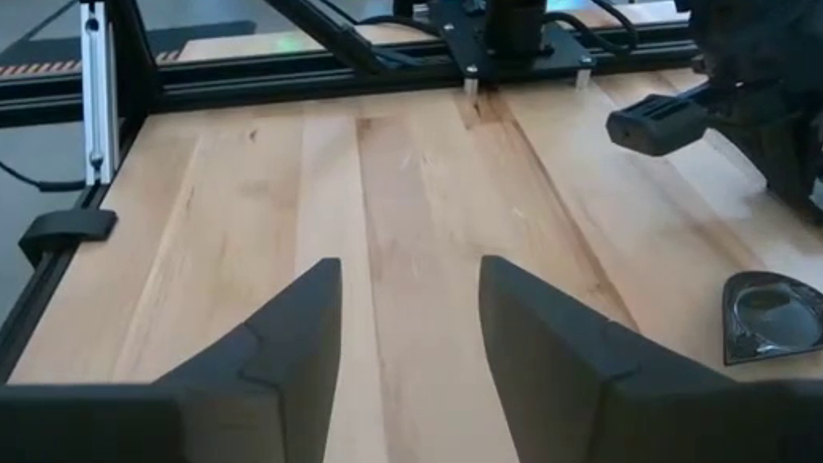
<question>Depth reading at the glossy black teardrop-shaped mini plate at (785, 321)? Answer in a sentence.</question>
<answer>I'd estimate 25.5 cm.</answer>
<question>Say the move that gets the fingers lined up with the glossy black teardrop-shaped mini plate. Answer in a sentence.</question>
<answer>The move is 19.8 cm right and 9.5 cm down.</answer>
